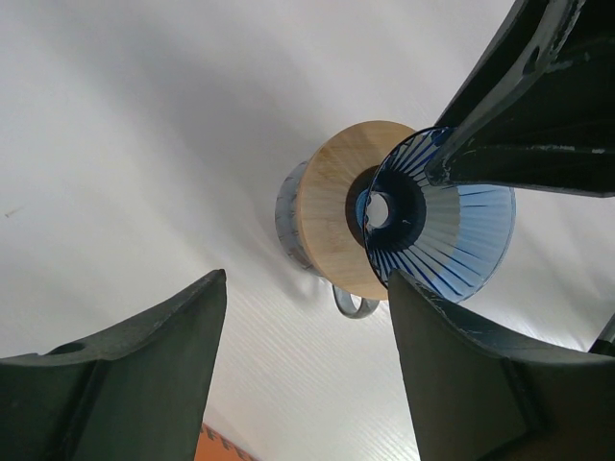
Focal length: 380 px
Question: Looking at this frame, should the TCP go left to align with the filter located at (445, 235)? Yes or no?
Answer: No

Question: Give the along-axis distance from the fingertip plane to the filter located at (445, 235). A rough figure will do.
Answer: The filter located at (445, 235) is 7 centimeters ahead.

